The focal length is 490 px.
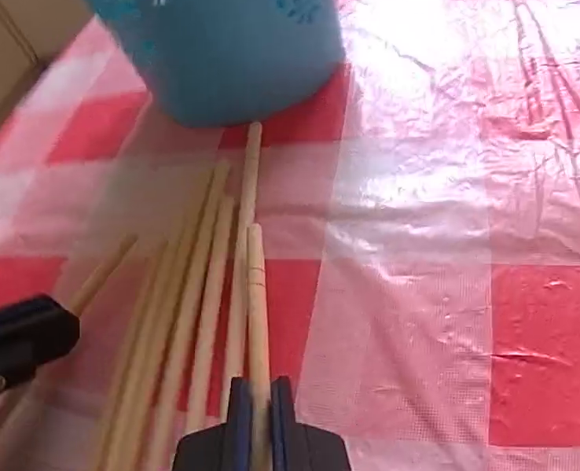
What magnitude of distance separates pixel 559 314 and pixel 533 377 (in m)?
0.022

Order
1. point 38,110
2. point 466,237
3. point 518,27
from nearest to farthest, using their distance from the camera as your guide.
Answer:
point 466,237 → point 518,27 → point 38,110

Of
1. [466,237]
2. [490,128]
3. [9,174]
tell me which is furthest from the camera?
[9,174]

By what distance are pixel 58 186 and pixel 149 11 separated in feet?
0.363

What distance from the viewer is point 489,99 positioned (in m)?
0.184

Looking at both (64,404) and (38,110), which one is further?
(38,110)

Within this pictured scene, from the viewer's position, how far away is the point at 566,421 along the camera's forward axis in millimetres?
107

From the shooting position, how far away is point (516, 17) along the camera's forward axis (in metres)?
0.213

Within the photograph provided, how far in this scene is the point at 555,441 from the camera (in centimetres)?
10.5

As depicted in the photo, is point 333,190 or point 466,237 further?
point 333,190

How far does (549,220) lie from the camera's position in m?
0.144

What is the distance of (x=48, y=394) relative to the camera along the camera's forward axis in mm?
154

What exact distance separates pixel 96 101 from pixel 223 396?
0.208 meters

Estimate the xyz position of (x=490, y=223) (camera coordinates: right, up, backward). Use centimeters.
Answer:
(6.6, 0.5, -15.0)

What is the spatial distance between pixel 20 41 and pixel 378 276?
1.506 meters

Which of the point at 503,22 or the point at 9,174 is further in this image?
the point at 9,174

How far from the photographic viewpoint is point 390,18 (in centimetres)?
23.8

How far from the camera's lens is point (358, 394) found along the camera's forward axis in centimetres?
12.9

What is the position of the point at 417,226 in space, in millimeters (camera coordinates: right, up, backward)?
(42, 3, -157)

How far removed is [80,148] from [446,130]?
0.183 m

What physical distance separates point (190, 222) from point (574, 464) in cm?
15.6

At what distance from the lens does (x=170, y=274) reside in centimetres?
17.1

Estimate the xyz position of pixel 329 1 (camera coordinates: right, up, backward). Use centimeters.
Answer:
(1.8, 10.3, -19.6)
